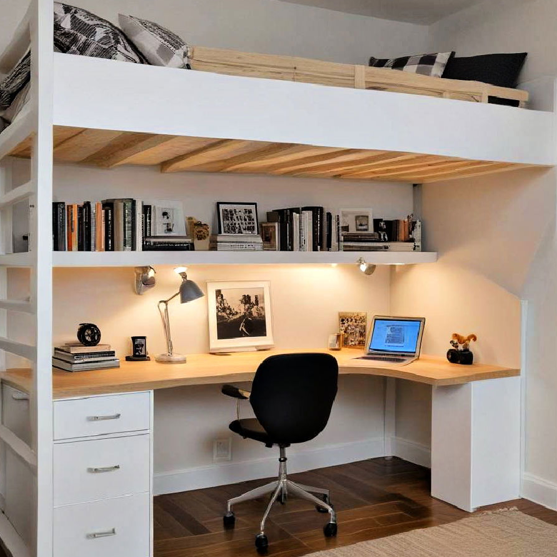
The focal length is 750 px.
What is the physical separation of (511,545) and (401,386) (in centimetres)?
162

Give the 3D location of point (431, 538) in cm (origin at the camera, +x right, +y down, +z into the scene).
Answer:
(70, 120, 345)

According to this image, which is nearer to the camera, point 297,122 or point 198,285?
point 297,122

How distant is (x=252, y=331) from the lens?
4349mm

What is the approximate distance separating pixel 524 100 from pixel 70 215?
2.36 meters

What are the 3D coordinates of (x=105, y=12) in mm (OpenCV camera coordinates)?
(-879, -1355, 3869)

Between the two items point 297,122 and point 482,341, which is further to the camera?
point 482,341

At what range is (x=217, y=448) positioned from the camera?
14.0 feet

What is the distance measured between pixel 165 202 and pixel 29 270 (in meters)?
0.77

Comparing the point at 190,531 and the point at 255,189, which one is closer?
the point at 190,531

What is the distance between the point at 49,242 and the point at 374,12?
8.88 ft

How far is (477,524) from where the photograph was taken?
3.61m

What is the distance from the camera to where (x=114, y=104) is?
2.76 meters

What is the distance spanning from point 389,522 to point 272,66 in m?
2.22

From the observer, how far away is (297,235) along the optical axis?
164 inches

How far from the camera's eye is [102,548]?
122 inches

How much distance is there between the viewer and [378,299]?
4.88 metres

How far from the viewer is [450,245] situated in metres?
4.52

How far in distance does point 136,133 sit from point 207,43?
4.60 ft

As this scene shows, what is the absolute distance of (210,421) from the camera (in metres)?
4.26

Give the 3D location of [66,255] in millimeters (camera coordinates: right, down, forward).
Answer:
(-927, -98, 3314)
